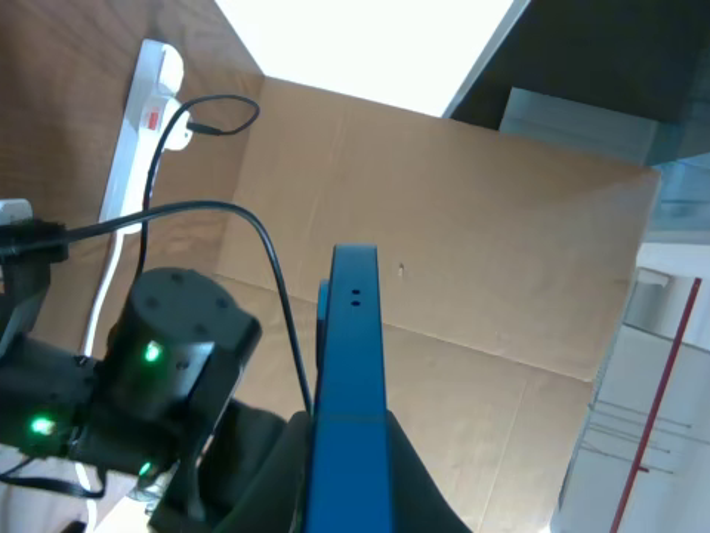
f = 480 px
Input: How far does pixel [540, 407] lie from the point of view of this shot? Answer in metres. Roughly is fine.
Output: 0.93 m
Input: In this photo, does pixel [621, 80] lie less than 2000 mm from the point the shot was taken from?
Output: nope
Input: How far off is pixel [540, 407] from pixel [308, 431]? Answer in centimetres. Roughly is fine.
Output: 95 cm
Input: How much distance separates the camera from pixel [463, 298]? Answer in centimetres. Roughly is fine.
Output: 93 cm
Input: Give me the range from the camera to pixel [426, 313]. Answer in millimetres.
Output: 938 mm
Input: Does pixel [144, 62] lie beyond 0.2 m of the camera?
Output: yep
